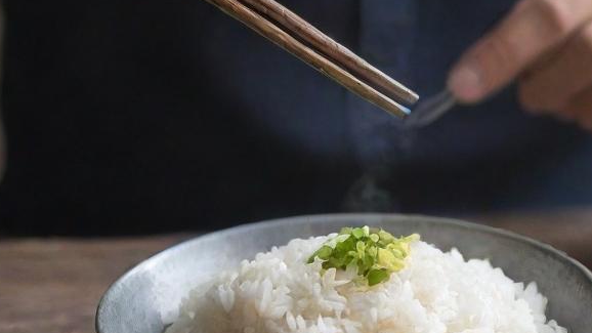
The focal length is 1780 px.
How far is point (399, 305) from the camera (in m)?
0.56
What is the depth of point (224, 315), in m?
0.57
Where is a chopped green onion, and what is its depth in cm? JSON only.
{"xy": [365, 253], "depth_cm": 57.0}
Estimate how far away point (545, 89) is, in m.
0.80
